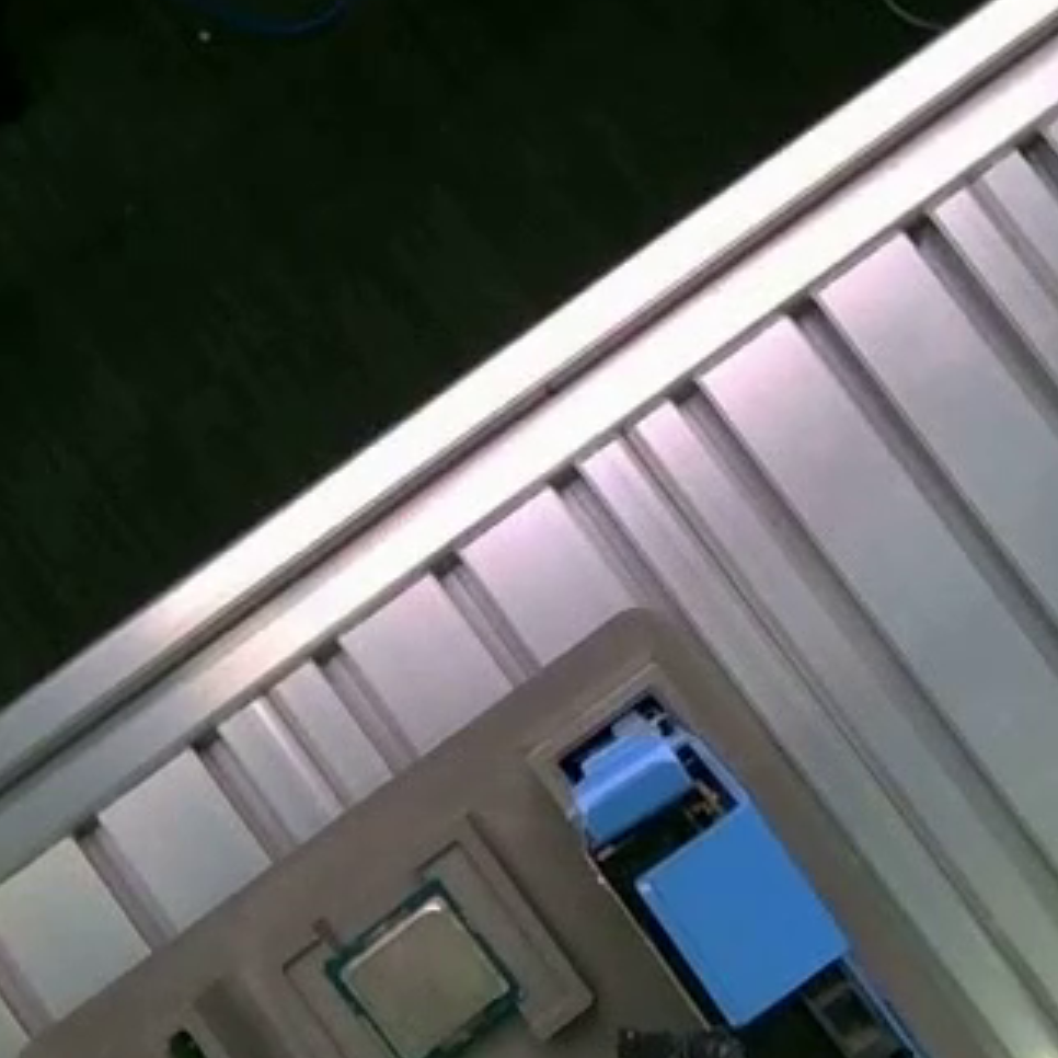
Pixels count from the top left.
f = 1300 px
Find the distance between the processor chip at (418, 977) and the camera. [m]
It's 0.322m away.

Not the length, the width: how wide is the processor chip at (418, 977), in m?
My estimate is 0.033m.

